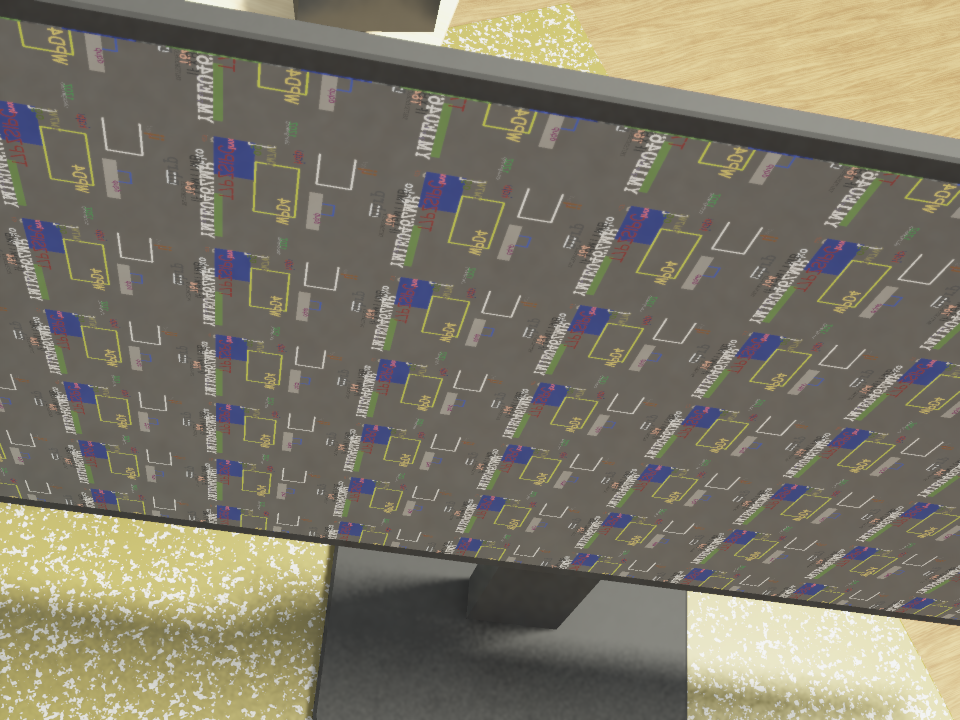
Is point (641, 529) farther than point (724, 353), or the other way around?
point (641, 529)

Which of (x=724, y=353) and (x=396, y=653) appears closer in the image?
(x=724, y=353)

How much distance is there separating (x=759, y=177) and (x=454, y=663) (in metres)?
0.477

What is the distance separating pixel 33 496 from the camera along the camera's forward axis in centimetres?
60.1

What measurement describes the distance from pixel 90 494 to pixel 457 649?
256mm

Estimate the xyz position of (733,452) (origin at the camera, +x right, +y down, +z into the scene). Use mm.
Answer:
(98, 36, 497)

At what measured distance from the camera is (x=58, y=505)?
0.611 metres

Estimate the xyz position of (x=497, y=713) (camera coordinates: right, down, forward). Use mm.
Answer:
(10, 204, 742)

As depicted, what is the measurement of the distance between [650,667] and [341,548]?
0.651ft

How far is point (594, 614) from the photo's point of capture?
0.779 m

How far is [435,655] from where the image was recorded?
2.463 feet

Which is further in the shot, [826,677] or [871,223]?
[826,677]

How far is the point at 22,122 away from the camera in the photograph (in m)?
0.342

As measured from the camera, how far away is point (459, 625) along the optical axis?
76.1 centimetres

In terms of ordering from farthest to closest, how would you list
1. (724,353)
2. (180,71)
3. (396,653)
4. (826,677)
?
(826,677), (396,653), (724,353), (180,71)

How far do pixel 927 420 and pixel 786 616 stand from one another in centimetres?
38.0

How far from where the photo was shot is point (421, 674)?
0.744 metres

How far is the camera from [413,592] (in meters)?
0.765

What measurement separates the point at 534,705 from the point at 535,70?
51.1 cm

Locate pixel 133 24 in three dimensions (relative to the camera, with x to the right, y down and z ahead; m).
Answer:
(-0.082, -0.080, 0.305)

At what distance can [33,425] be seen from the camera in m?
0.525

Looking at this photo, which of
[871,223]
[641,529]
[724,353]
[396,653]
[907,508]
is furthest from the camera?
[396,653]

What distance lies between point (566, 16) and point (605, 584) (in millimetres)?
458
